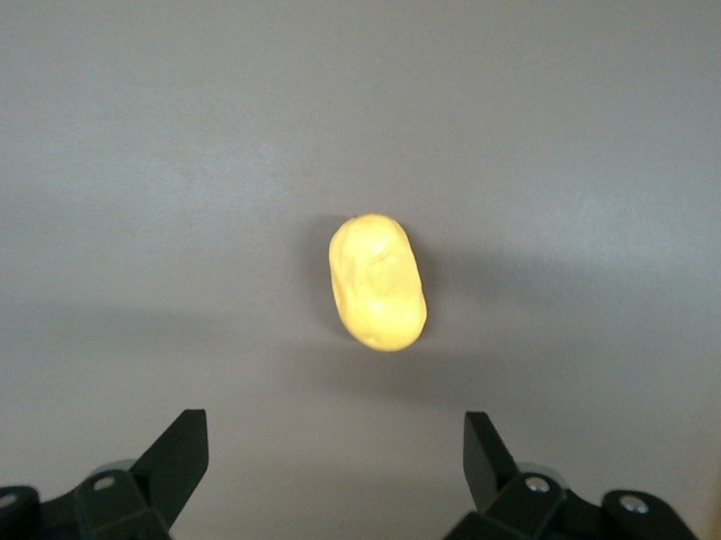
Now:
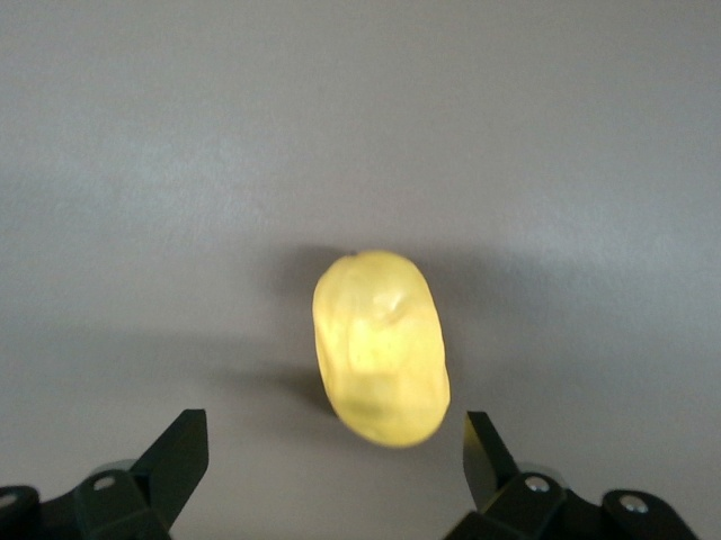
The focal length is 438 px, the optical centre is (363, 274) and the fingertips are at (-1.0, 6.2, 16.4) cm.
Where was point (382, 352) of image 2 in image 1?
[375, 279]
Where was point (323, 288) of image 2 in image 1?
[335, 240]
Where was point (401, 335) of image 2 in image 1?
[388, 268]
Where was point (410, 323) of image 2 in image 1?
[394, 260]
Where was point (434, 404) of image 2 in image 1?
[414, 317]
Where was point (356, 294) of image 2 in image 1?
[357, 241]
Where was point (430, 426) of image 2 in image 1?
[413, 334]
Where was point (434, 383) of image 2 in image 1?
[413, 302]
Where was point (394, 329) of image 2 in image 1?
[383, 263]
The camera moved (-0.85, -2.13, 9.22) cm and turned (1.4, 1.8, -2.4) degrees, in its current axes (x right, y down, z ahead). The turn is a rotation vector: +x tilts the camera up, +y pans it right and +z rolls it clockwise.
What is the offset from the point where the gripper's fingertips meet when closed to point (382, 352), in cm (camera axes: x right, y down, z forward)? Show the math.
Match in image 1: (375, 279)
Lens distortion: small
Without the rotation = (375, 279) rotated by (-1.4, -1.8, 2.4) degrees = (361, 290)
Disparity in y = 290 - 352 = -62 px
Pixels from centre = 290 - 274 = 16 px
Depth = (focal length · move down - pixels from centre · move ahead) / disparity = (438 · (-2.13) - 16 · 9.22) / (-62) = (-932.94 - 147.52) / (-62) = -1080.46 / (-62) = 17.4 cm
Right of the camera = (x - centre x) · depth / focal length = (382 - 363) · 17.4 / 438 = 0.8 cm
Down from the camera = (y - centre y) · depth / focal length = (352 - 274) · 17.4 / 438 = 3.1 cm
Offset = (right, down, depth) - fingertips = (0.8, 3.1, 17.4) - (-1.0, 6.2, 16.4) = (1.8, -3.1, 1.0) cm
If I closed now, would that point be between the fingertips? no
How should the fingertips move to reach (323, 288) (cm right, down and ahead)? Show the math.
Match in image 1: (335, 240)
Lens distortion: small
Without the rotation = (335, 240) rotated by (-1.4, -1.8, 2.4) degrees = (322, 249)
Disparity in y = 249 - 288 = -39 px
Pixels from centre = 249 - 274 = -25 px
Depth = (focal length · move down - pixels from centre · move ahead) / disparity = (438 · (-2.13) - (-25) · 9.22) / (-39) = (-932.94 - (-230.5)) / (-39) = -702.44 / (-39) = 18.0 cm
Right of the camera = (x - centre x) · depth / focal length = (323 - 363) · 18.0 / 438 = -1.6 cm
Down from the camera = (y - centre y) · depth / focal length = (288 - 274) · 18.0 / 438 = 0.6 cm
Offset = (right, down, depth) - fingertips = (-1.6, 0.6, 18.0) - (-1.0, 6.2, 16.4) = (-0.6, -5.6, 1.6) cm
If I closed now, would that point be between the fingertips? no
